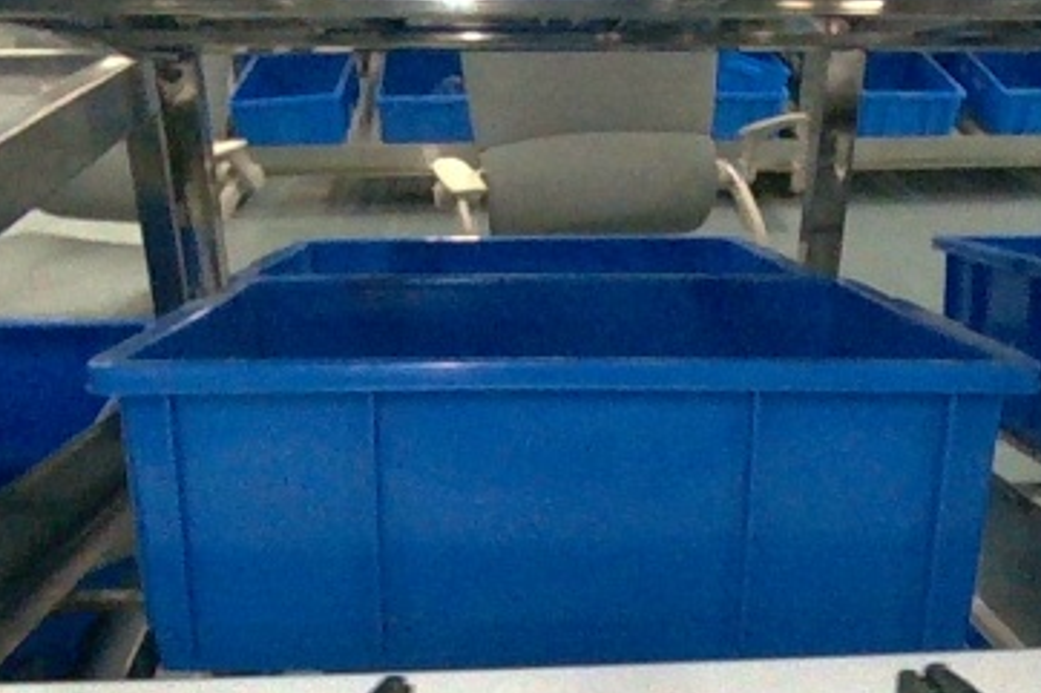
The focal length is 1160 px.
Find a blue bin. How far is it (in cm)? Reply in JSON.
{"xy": [717, 498], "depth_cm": 59.9}
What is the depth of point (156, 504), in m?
0.586
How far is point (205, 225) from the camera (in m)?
1.163
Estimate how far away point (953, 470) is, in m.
0.605
